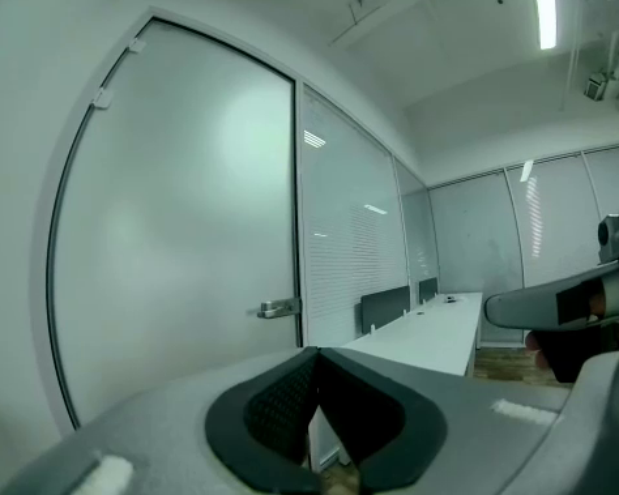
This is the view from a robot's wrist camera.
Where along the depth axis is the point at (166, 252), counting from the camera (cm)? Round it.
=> roughly 52 cm
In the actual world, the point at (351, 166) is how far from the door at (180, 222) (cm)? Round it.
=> roughly 108 cm
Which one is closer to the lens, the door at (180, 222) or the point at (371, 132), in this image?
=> the door at (180, 222)
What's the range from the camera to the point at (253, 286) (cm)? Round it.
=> roughly 70 cm
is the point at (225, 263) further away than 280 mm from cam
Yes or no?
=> yes
